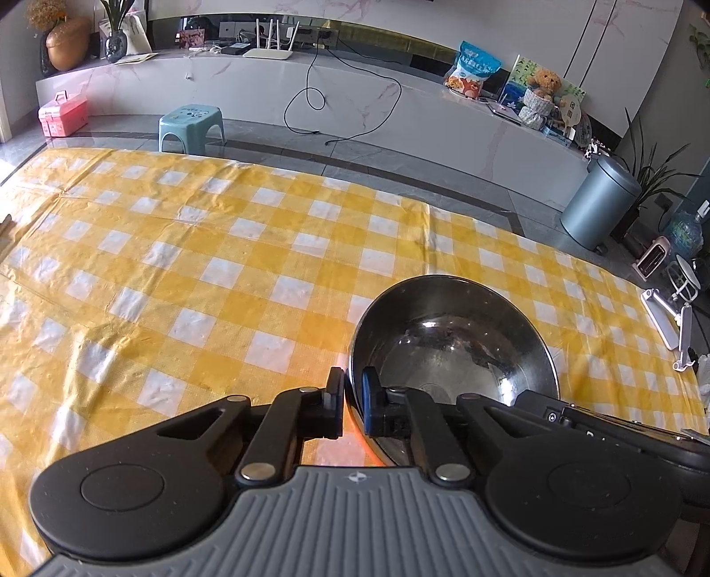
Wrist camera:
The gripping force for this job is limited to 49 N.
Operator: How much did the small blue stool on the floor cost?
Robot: The price of the stool cannot be determined from the photo.
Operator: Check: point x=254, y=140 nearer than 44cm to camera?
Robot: nope
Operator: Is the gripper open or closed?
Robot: Nearly closed, with a narrow gap.
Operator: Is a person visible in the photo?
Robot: No, nobody is visible.
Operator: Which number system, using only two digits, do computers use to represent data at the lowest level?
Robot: The binary system.
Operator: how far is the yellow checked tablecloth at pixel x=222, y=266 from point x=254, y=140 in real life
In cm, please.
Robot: roughly 105.0cm
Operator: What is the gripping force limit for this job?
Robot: 49 N
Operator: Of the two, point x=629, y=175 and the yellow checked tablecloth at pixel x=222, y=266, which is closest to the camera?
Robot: The closer one is the yellow checked tablecloth at pixel x=222, y=266.
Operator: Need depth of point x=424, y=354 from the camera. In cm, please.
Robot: Approximately 18.6cm.
